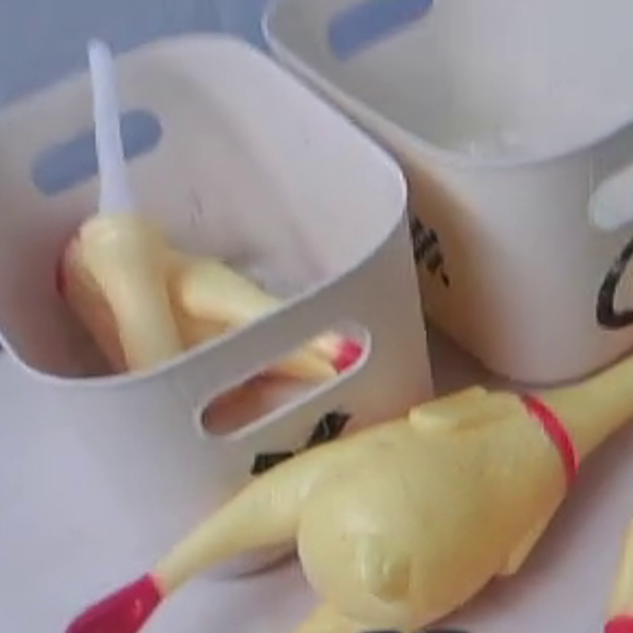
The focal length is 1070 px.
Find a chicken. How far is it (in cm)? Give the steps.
Location: (420, 507)
Edges: (396, 421), (476, 595)
Apparent span = √((476 - 396)² + (595 - 421)²) = 192 px
Real span ≈ 8.0 cm
Depth = focal length · real span / apparent span = 1070 · 8.0 / 192 = 44.6 cm
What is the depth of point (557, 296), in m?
0.505
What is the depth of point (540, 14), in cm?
64.9
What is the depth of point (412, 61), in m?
0.672
